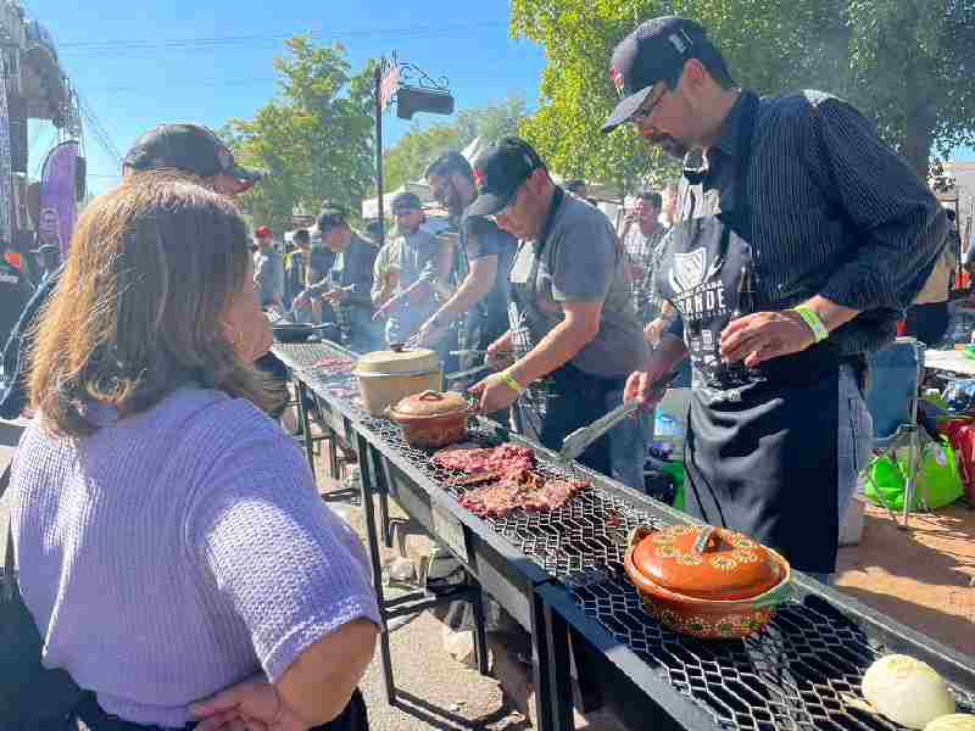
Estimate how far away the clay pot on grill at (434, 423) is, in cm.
247.5
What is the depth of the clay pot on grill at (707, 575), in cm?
121.8
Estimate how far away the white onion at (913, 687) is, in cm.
101.2
